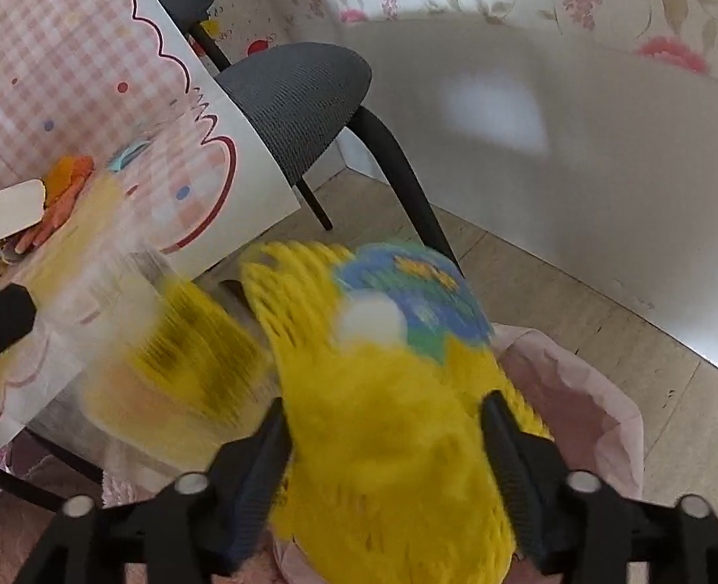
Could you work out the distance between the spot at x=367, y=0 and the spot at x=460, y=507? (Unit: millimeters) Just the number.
659
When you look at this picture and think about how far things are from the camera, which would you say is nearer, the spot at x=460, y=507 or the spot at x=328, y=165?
spot at x=460, y=507
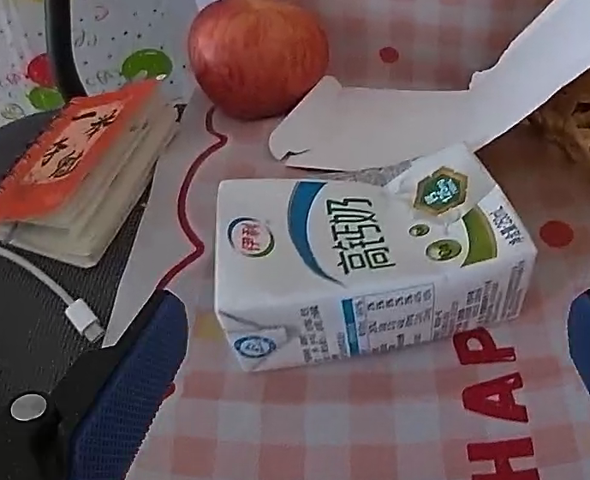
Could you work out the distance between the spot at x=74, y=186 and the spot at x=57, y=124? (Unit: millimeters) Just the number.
79
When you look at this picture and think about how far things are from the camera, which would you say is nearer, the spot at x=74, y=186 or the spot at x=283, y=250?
spot at x=283, y=250
